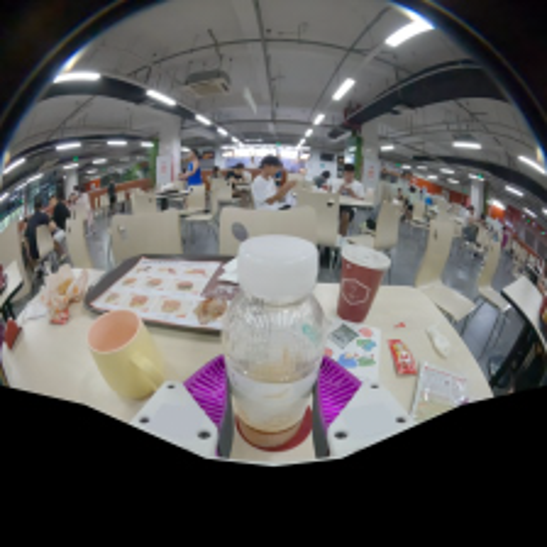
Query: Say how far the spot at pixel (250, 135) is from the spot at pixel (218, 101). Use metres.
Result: Around 2.630 m.
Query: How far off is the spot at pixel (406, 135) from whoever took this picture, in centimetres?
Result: Around 478.2 cm.
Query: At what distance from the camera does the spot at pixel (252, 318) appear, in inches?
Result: Around 3.6 in.
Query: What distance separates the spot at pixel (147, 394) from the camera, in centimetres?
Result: Around 20.3 cm.
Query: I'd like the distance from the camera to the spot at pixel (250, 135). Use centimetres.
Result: Around 688.7 cm.
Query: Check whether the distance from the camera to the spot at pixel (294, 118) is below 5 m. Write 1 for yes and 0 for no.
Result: 0
